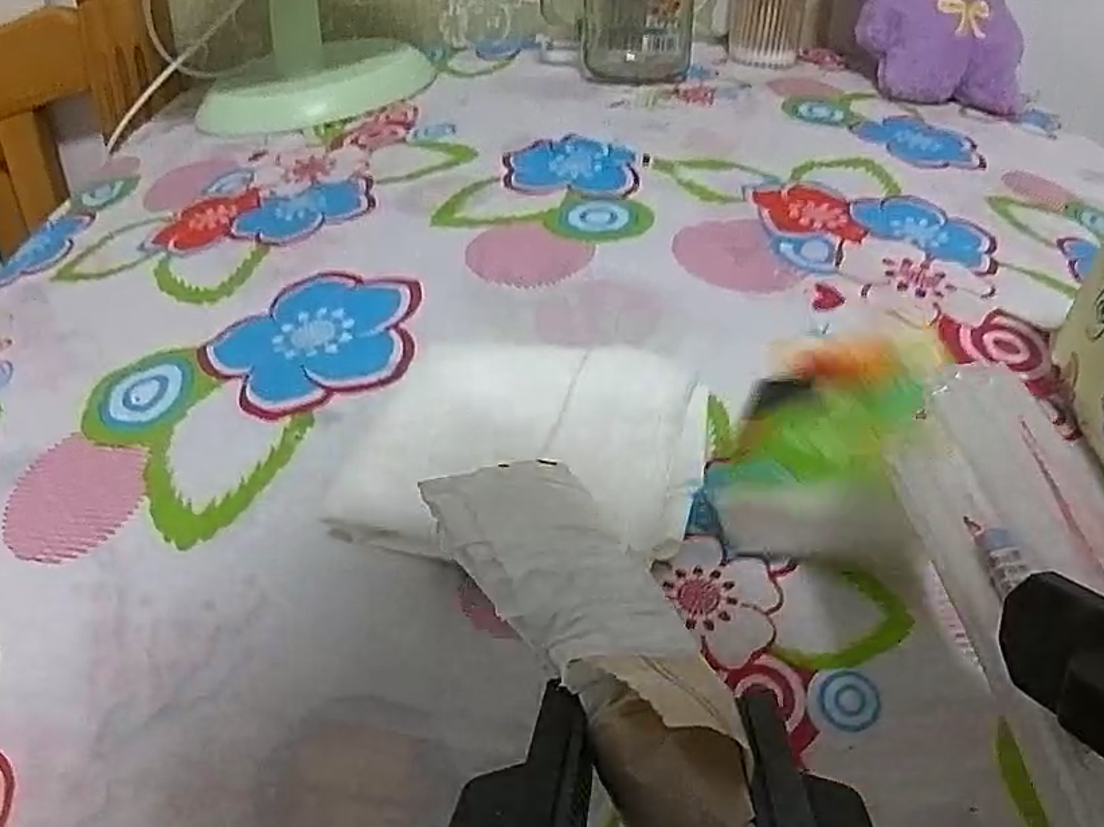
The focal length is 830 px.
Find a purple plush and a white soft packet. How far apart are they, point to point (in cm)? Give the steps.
Purple plush: pixel (938, 24), depth ≈ 49.8 cm
White soft packet: pixel (625, 419), depth ≈ 21.1 cm
Offset across the image ≈ 38.0 cm
Depth offset = 49.8 − 21.1 = 28.7 cm
Total distance = √(offset across the image² + depth offset²) = √(38.0² + 28.7²) = 47.6 cm
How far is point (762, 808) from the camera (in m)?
0.092
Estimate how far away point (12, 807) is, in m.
0.145
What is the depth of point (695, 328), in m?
0.292
